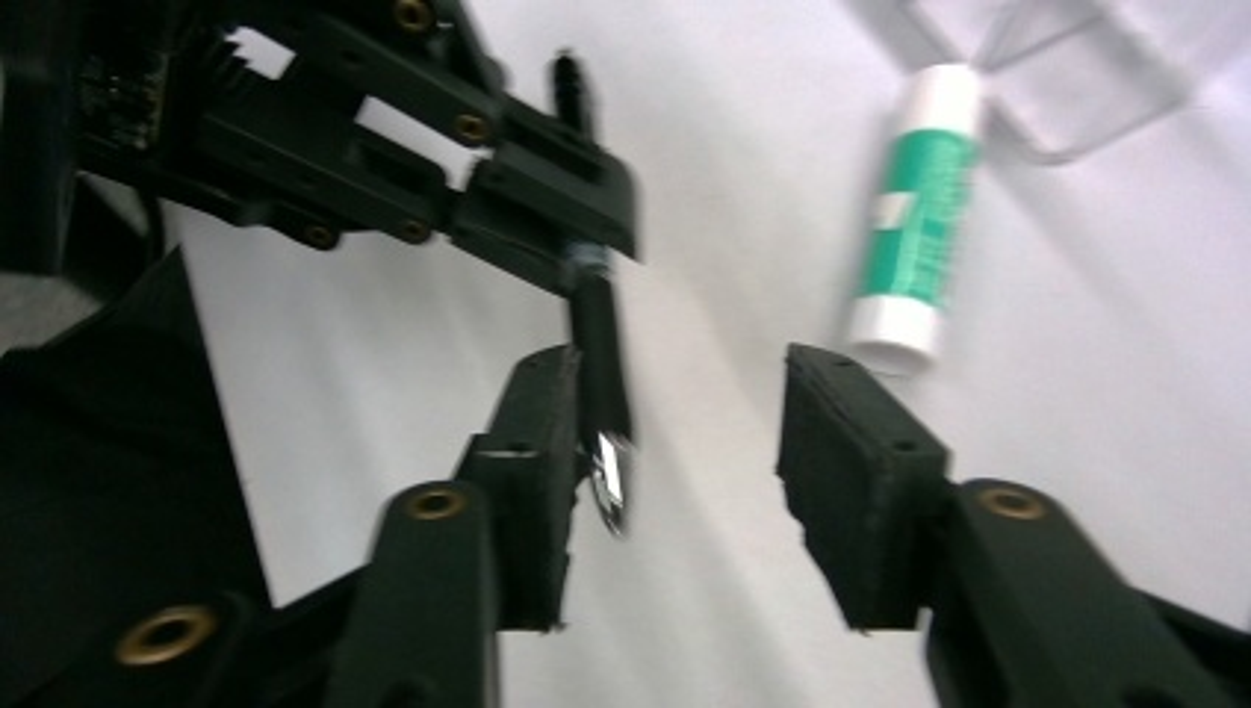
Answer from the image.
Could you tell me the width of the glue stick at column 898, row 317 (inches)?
0.9 in.
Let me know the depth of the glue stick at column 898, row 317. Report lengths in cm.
17.6 cm.
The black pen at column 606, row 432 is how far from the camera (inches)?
5.0 in.
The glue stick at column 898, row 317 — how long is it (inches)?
3.9 in.
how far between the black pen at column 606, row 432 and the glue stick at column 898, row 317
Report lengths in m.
0.097 m.
